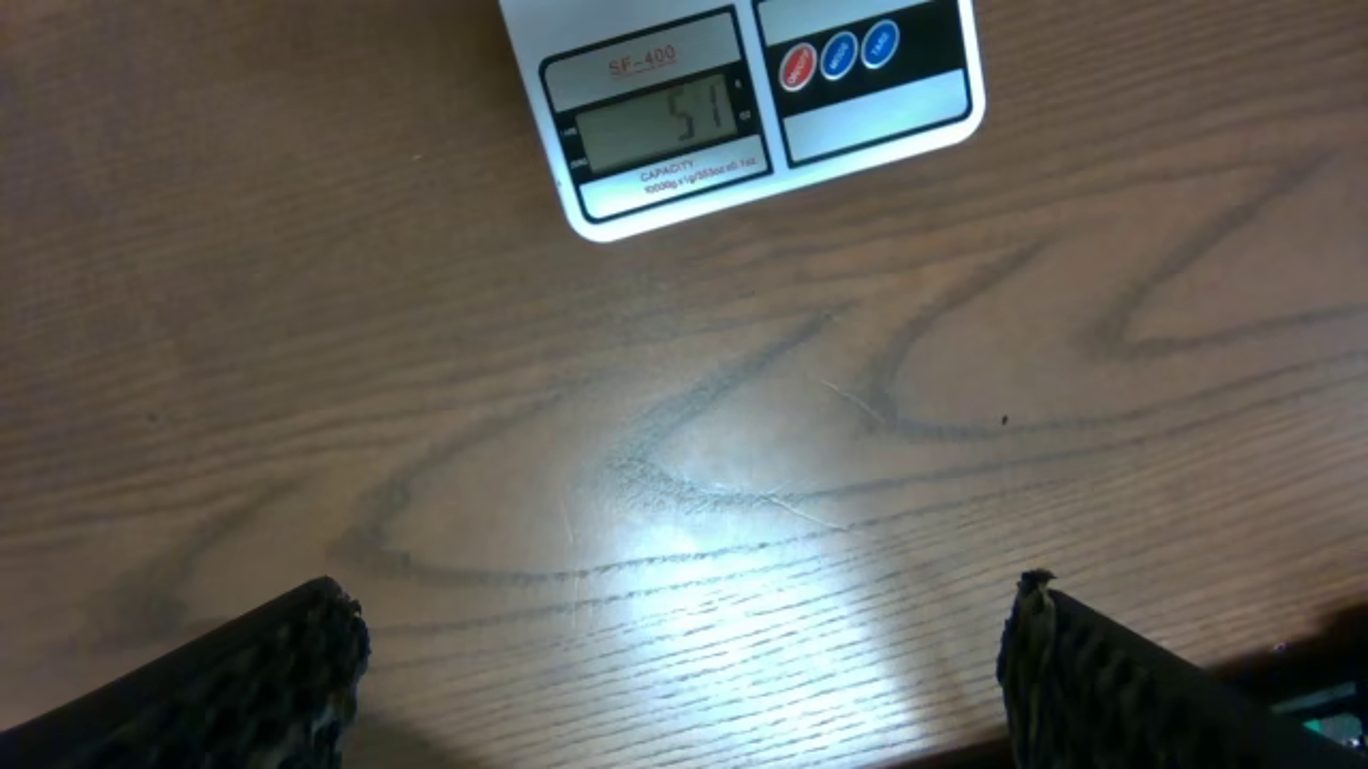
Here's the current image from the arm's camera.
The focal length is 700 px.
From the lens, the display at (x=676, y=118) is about 0.234 m away.
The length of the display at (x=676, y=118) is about 0.051 m.
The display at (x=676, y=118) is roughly 0.020 m across.
